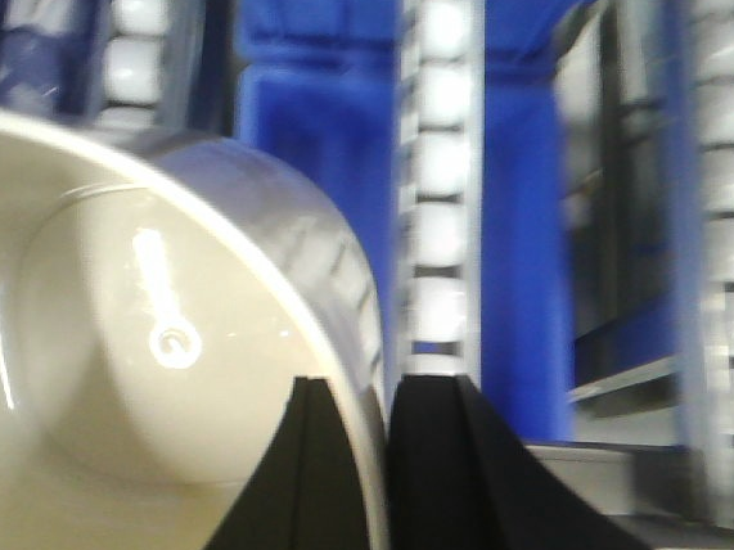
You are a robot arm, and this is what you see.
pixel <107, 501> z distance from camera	173 mm.
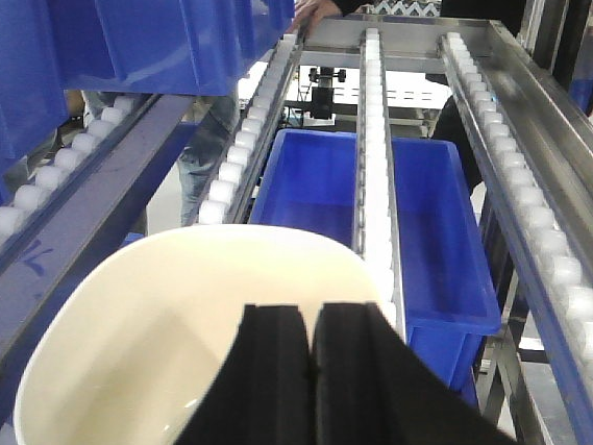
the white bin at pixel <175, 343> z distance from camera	272 mm.
